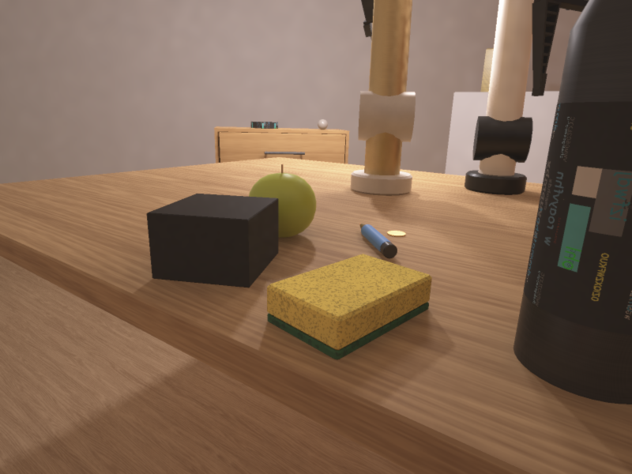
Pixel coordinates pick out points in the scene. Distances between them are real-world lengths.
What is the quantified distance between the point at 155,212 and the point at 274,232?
117mm

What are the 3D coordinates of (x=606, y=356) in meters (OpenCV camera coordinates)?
(0.148, 0.061, 0.212)

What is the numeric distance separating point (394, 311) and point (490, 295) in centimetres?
11.4

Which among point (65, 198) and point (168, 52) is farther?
point (168, 52)

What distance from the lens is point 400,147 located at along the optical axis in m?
0.790

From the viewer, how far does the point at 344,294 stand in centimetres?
27.3

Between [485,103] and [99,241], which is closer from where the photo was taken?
[99,241]

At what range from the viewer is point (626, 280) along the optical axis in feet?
0.657

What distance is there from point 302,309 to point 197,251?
0.421 feet

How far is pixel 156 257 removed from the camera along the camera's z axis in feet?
1.167

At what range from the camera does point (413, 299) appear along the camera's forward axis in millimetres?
297

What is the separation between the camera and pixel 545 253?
0.749ft

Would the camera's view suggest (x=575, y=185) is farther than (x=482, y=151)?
No

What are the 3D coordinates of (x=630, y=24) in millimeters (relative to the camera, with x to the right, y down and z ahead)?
(136, -92, 180)

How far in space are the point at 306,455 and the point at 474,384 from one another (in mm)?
1052

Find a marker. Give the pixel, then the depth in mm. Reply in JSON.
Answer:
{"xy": [378, 241], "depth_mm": 446}

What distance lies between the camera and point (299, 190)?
1.520 feet

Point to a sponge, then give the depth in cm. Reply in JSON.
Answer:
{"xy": [347, 302], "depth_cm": 26.1}

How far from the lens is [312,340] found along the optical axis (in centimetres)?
26.0

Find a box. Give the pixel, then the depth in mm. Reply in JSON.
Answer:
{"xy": [214, 238], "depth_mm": 341}
